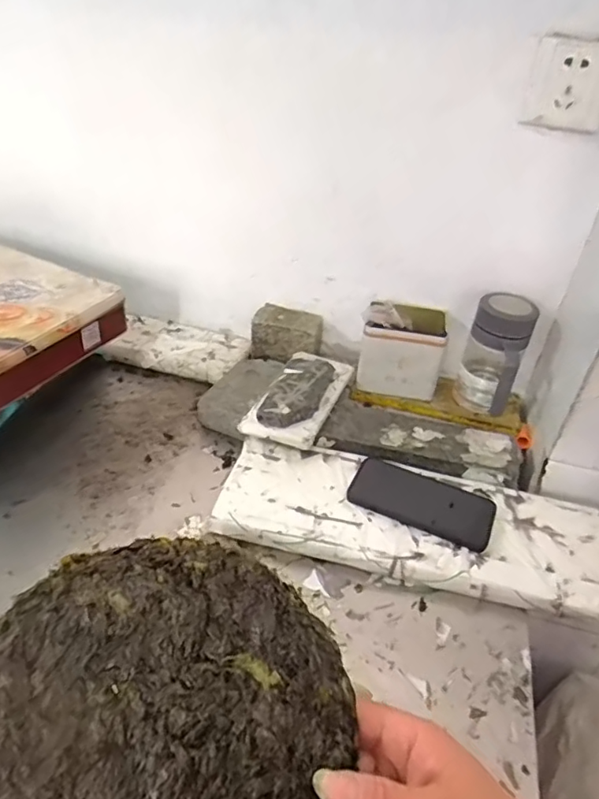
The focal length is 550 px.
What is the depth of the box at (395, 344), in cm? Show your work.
Edges: (410, 304), (395, 397)
Actual size parallel to the image plane: about 13.7 cm
Size in pixels = sqrt((410 - 395)^2 + (397 - 304)^2) = 94 px
Distance from the camera = focal length * actual size / size in pixels = 550 * 13.7 / 94 = 80.2 cm
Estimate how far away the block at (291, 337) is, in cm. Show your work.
Edges: (251, 333), (322, 333)
Actual size parallel to the image plane: about 11.3 cm
Size in pixels = 322 - 251 = 71 px
Distance from the camera = focal length * actual size / size in pixels = 550 * 11.3 / 71 = 87.5 cm
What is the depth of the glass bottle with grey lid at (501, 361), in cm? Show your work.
Edges: (515, 294), (473, 411)
Actual size parallel to the image plane: about 17.2 cm
Size in pixels = sqrt((515 - 473)^2 + (411 - 294)^2) = 124 px
Distance from the camera = focal length * actual size / size in pixels = 550 * 17.2 / 124 = 76.3 cm
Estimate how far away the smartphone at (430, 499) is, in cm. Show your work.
Edges: (353, 477), (491, 529)
Actual size parallel to the image plane: about 17.4 cm
Size in pixels = sqrt((491 - 353)^2 + (529 - 477)^2) = 147 px
Distance from the camera = focal length * actual size / size in pixels = 550 * 17.4 / 147 = 65.1 cm
